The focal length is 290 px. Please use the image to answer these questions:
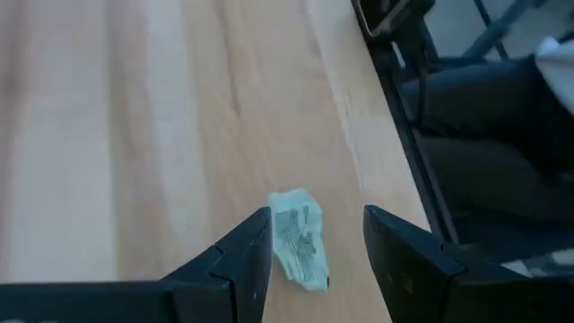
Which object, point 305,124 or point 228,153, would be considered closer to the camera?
point 228,153

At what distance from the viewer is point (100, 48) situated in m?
0.176

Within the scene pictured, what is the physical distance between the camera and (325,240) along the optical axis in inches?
6.92

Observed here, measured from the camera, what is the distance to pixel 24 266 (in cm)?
13.0

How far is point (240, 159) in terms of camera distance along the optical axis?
0.178 metres

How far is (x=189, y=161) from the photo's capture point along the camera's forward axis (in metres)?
0.168

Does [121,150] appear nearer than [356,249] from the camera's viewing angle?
Yes

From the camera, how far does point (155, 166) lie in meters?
0.162

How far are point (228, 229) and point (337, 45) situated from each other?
168 mm

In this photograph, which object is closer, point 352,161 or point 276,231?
point 276,231

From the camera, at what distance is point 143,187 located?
156mm

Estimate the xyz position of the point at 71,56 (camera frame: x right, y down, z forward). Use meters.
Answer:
(-0.128, -0.063, 0.169)

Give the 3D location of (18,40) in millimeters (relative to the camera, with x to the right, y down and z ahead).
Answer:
(-153, -70, 163)

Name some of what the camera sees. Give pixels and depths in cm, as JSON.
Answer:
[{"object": "packet", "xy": [316, 215], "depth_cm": 17.6}, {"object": "black frame rail", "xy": [395, 100], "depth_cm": 23.0}, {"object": "little", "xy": [300, 241], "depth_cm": 16.6}]

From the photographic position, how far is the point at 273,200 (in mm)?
172

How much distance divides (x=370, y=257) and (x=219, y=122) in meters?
0.124

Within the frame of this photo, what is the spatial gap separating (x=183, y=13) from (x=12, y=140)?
5.04 inches

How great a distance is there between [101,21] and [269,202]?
15.6cm
